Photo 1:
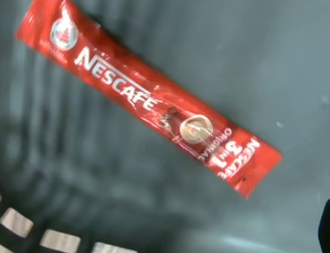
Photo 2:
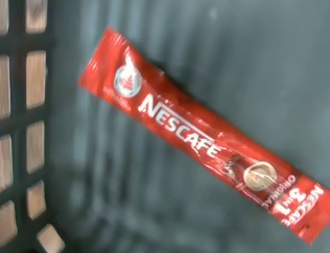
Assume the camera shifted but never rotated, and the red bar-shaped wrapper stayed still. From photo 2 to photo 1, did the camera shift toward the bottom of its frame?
yes
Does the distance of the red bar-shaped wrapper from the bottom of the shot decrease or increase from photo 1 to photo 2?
decrease
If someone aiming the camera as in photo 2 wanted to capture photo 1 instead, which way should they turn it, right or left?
right
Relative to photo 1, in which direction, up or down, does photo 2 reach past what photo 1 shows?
up
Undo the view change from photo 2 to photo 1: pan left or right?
left
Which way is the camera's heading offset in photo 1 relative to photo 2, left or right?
right
